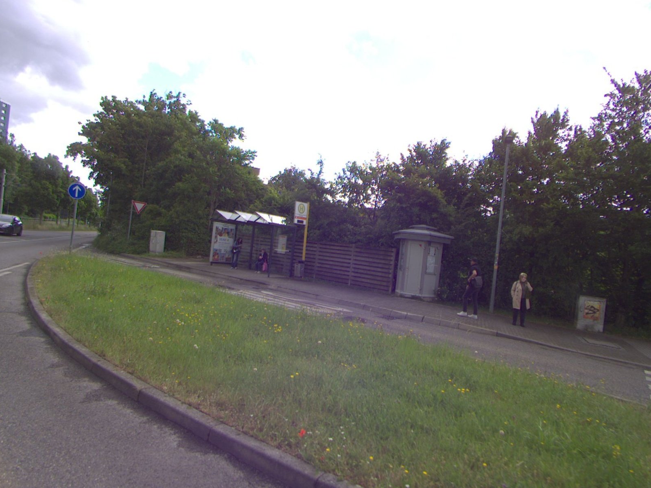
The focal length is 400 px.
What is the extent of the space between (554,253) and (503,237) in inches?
91.7

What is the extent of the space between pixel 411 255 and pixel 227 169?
45.3 feet

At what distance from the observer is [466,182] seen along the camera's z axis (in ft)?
59.7

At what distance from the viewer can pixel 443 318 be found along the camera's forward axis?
11.4m

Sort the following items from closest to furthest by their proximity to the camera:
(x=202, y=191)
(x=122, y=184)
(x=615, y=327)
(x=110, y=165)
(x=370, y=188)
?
(x=615, y=327)
(x=370, y=188)
(x=202, y=191)
(x=110, y=165)
(x=122, y=184)

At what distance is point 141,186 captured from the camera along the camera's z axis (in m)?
31.9

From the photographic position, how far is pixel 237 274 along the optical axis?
1822 centimetres

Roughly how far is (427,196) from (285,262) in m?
7.73

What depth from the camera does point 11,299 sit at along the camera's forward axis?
7593 mm

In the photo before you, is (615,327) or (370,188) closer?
(615,327)

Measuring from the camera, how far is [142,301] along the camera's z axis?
24.3 feet

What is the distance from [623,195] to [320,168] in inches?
471

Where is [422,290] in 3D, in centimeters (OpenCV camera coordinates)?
(366, 167, 1493)

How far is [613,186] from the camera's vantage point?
40.3 ft

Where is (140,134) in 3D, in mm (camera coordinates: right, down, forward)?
(-13722, -7840, 30860)

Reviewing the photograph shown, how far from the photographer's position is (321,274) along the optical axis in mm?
18641

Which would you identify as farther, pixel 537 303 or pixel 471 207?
pixel 471 207

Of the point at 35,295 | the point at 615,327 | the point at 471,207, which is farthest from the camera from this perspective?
the point at 471,207

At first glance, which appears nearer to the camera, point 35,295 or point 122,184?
point 35,295

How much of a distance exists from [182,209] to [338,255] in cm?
1203

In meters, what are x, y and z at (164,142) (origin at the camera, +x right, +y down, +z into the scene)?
(-12.15, -7.38, 31.29)

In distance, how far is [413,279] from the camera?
15.1 meters

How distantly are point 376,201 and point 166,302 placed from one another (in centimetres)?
1315
